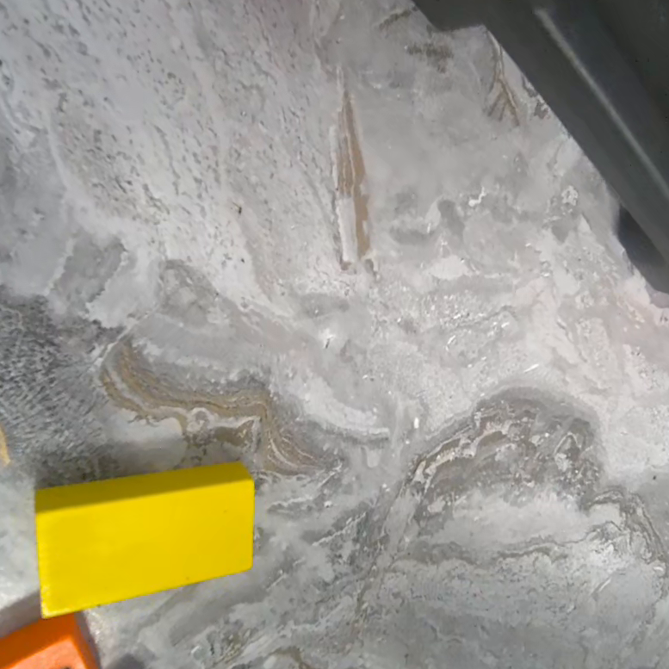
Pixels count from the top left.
Lengthwise, the yellow block near (148, 533) comes in at around 5.8 centimetres.
The estimated width of the yellow block near (148, 533) is 3.2 centimetres.
By my estimate, the yellow block near (148, 533) is 16.5 centimetres from the camera.
